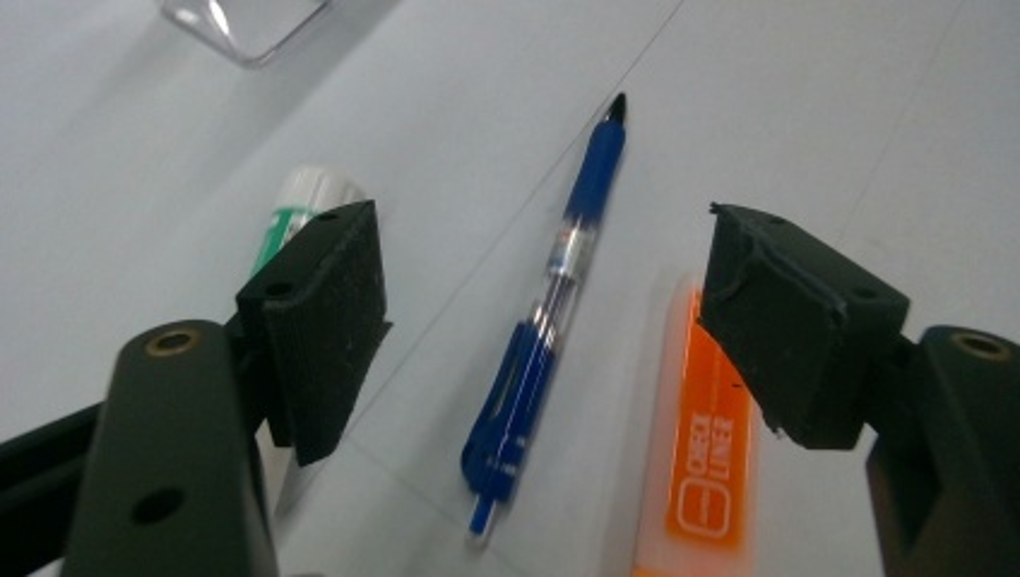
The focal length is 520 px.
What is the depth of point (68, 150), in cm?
18.7
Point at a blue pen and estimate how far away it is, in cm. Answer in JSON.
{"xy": [547, 325], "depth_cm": 15.1}
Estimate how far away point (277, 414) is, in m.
0.079
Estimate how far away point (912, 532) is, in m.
0.062
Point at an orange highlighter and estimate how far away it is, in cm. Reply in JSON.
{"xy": [703, 470], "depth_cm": 12.8}
